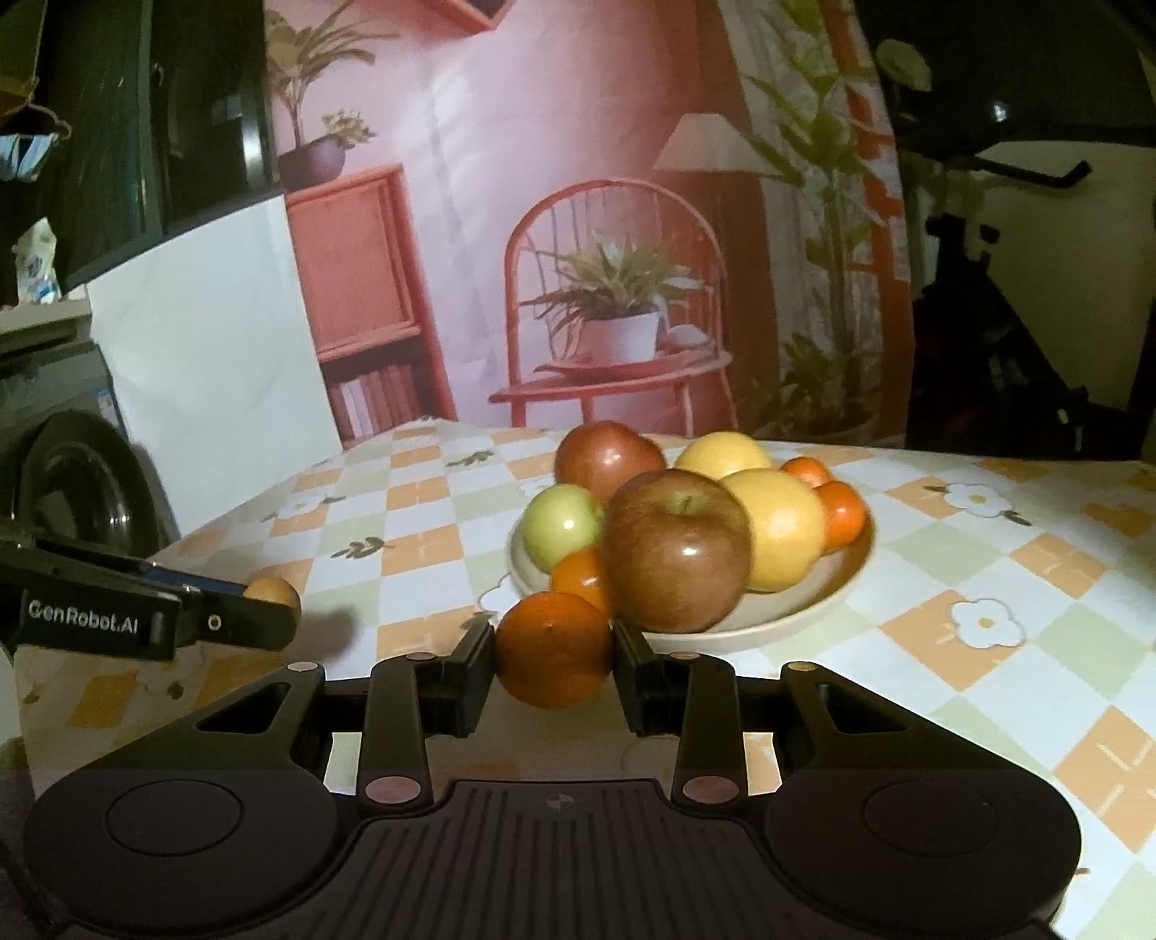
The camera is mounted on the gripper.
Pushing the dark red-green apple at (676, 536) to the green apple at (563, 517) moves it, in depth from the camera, farther
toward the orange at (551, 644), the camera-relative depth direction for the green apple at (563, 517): closer
